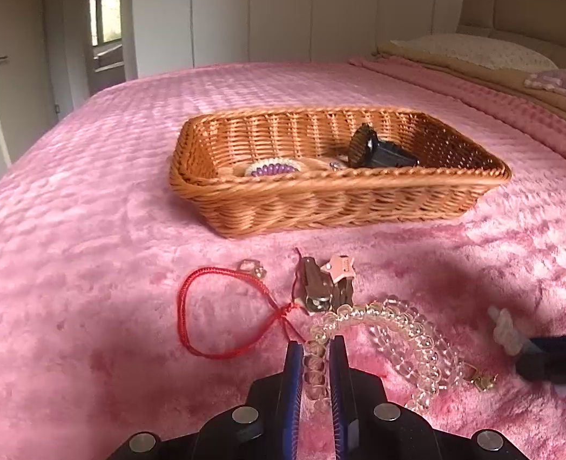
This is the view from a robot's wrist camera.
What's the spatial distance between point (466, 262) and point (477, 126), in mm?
Roughly 522 mm in a straight line.
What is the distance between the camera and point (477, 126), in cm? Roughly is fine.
Estimated at 60 cm.
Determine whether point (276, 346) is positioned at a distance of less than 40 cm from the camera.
Yep
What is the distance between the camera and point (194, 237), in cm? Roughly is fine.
Estimated at 26 cm.
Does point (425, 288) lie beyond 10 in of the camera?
Nope
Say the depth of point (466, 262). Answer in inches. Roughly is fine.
9 in.
